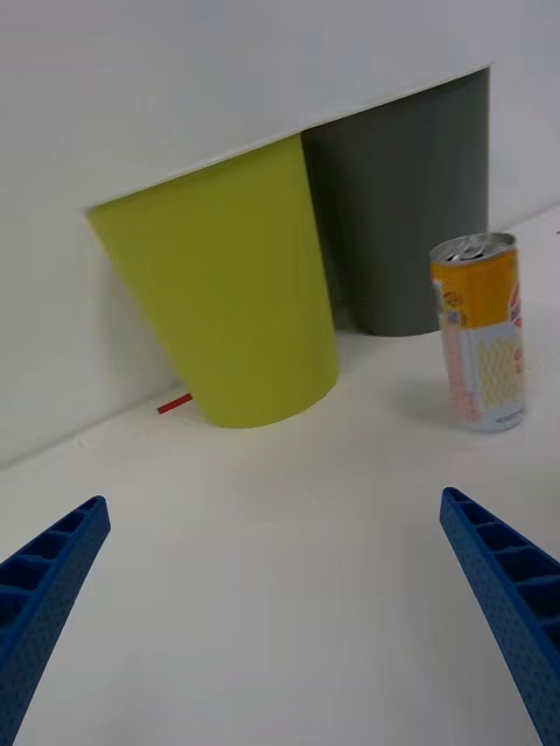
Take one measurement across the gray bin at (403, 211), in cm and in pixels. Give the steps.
True size ≈ 22.4 cm
Edge pixels: (395, 102), (434, 329)
Size in pixels = √((434 − 395)² + (329 − 102)²) = 230 px
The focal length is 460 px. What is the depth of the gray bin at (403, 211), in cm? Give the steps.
Distance = focal length × true size ÷ size in pixels = 460 × 22.4 ÷ 230 = 44.8 cm
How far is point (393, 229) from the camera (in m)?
0.439
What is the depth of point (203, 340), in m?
0.393
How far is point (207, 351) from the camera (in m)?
0.399
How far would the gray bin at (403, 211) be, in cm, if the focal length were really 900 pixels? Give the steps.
Distance = focal length × true size ÷ size in pixels = 900 × 22.4 ÷ 230 = 87.7 cm
